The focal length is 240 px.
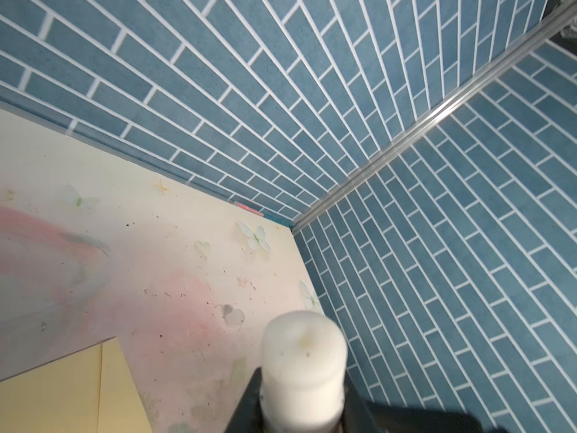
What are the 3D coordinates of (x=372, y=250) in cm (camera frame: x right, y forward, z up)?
(26.2, 73.2, -10.3)

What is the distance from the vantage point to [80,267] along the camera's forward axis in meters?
0.306

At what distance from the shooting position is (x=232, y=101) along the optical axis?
1.601 feet

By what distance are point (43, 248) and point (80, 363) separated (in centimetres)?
13.3

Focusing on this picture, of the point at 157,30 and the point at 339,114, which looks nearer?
the point at 157,30

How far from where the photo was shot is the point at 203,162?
1.880ft

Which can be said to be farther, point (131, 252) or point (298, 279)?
point (298, 279)

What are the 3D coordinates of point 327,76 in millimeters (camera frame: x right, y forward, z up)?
(82, 516, 265)

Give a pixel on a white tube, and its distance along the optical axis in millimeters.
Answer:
(304, 360), 58 millimeters

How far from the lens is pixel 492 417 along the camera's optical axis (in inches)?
19.10

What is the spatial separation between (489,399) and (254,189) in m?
0.743

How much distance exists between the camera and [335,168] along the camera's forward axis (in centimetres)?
75.7

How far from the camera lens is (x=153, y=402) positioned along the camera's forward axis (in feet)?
0.906

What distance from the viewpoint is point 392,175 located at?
2.473ft

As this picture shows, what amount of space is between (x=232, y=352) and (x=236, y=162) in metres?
0.394

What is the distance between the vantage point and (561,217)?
20.17 inches

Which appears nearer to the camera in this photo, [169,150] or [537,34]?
[169,150]

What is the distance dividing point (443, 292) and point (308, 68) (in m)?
0.589
